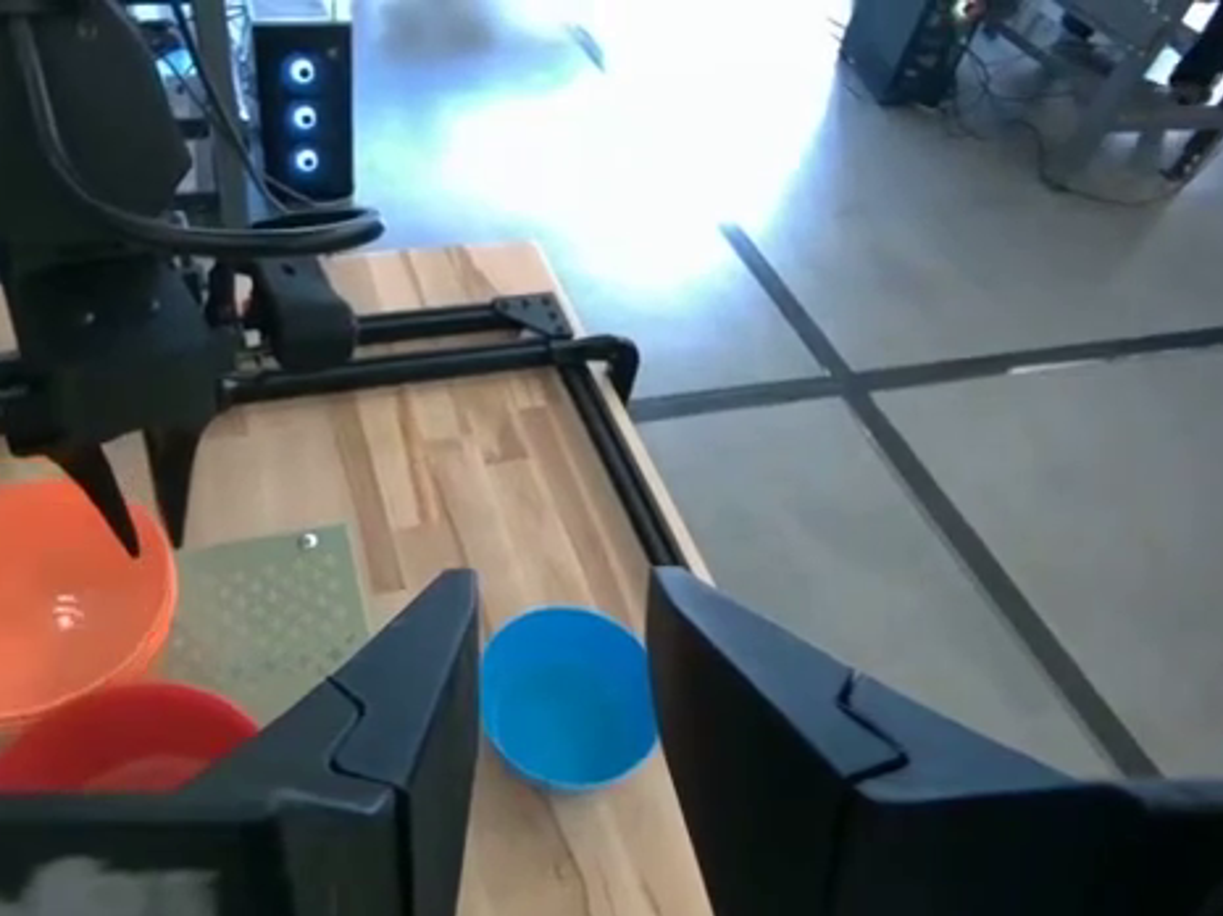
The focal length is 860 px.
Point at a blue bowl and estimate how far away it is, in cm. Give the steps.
Location: (566, 680)
Opposite edges: (569, 609), (569, 790)
Size in pixels = 790 - 609 = 181 px
Physical size ~ 11.4 cm
Depth = focal length * physical size / size in pixels = 860 * 11.4 / 181 = 54.2 cm
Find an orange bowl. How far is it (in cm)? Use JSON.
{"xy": [22, 617], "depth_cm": 39.4}
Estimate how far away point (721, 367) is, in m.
2.17
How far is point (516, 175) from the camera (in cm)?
268.6
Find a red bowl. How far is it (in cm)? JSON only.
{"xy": [140, 735], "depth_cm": 36.1}
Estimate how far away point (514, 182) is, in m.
2.66
